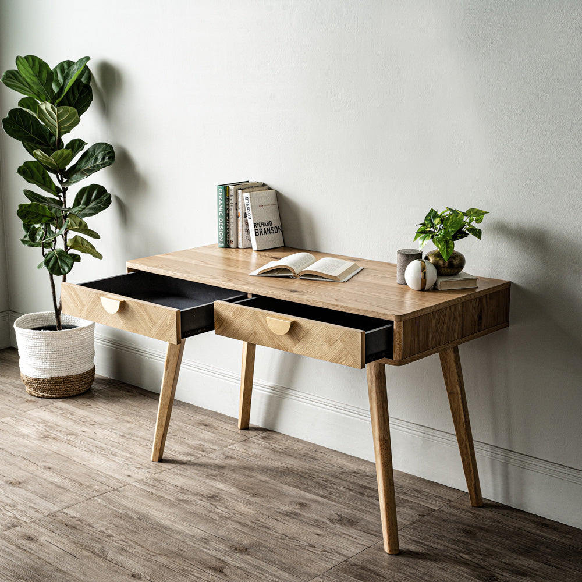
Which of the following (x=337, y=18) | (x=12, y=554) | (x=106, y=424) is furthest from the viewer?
(x=106, y=424)

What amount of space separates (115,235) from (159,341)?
1.64ft

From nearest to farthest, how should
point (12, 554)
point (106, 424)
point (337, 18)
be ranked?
point (12, 554) → point (337, 18) → point (106, 424)

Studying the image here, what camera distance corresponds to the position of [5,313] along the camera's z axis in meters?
3.90

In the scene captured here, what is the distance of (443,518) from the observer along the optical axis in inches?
88.6

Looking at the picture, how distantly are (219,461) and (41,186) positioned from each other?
136cm

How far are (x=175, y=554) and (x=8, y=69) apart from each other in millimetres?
2379

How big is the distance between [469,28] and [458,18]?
5 centimetres

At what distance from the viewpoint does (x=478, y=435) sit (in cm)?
239

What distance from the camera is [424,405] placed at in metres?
2.49

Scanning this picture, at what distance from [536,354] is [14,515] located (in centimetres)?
159

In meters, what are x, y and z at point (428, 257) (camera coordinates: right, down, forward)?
(0.39, -0.09, 2.17)

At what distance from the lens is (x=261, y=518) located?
7.31 feet

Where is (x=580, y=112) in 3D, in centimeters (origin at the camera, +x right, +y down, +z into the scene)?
(76, -47, 201)

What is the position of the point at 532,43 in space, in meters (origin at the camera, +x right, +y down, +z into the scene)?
(0.65, -0.66, 2.06)

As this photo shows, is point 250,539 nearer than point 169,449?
Yes

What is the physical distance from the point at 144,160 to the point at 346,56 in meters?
1.04

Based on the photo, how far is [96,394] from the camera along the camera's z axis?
326 cm

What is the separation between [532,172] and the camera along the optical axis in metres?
2.12

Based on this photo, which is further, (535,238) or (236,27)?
(236,27)

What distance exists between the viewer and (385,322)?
217 centimetres

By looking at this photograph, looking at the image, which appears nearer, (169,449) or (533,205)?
(533,205)

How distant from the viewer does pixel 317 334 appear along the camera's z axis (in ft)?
6.32
